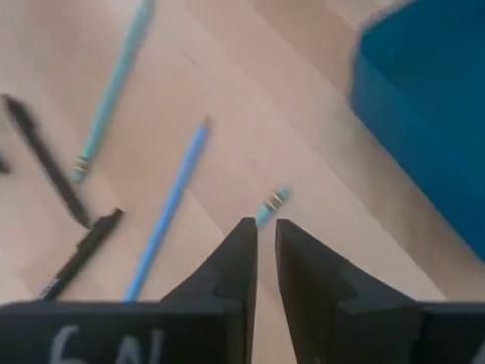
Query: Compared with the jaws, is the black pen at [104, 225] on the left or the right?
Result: left
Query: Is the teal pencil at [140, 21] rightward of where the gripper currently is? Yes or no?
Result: no
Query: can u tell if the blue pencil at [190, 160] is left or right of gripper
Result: left
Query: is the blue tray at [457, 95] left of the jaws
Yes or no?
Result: no
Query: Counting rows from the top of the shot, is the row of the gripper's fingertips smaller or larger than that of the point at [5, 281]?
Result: smaller
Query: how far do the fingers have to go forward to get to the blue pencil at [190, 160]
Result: ~5.9 in
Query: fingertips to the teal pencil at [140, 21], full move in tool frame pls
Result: left: 4.0 in, up: 3.4 in, forward: 9.2 in
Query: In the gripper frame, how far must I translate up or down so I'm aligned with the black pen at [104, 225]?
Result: down: 2.4 in
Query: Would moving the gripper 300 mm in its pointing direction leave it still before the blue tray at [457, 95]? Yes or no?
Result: no
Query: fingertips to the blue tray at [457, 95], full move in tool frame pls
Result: right: 6.1 in, up: 1.1 in, forward: 6.4 in
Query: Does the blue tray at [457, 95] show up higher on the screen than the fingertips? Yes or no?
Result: yes
